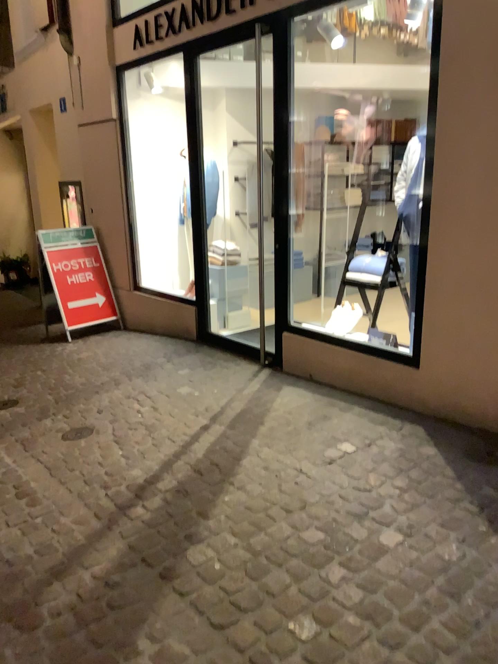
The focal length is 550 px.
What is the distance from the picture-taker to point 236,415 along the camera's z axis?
353 cm

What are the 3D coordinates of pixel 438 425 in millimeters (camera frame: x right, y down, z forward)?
(1083, 573, 3137)

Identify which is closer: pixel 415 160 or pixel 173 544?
pixel 173 544

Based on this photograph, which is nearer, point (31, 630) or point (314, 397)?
point (31, 630)

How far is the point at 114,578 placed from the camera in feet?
6.70

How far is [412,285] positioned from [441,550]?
2.06 m

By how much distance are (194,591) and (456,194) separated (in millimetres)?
2299

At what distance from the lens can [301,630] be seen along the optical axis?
173 cm

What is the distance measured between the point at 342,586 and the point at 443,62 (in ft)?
8.27

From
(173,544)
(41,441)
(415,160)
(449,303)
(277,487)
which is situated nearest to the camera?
(173,544)

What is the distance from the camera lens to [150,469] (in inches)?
113

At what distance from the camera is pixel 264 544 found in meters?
2.18

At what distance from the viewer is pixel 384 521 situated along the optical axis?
227 centimetres

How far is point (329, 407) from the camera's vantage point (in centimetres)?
355

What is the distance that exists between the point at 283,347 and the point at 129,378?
1235 mm

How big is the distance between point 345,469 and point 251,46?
289 centimetres

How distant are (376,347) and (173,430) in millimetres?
1386

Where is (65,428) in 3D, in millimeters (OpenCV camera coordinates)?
(-1163, 656, 3504)

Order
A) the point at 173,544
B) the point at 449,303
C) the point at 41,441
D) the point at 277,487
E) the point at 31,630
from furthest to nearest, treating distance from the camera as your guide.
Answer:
the point at 41,441, the point at 449,303, the point at 277,487, the point at 173,544, the point at 31,630

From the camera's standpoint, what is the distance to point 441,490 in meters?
2.47

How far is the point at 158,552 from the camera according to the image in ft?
7.15

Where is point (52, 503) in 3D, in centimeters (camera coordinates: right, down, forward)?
(-92, 84, 258)

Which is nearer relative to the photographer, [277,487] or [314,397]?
[277,487]
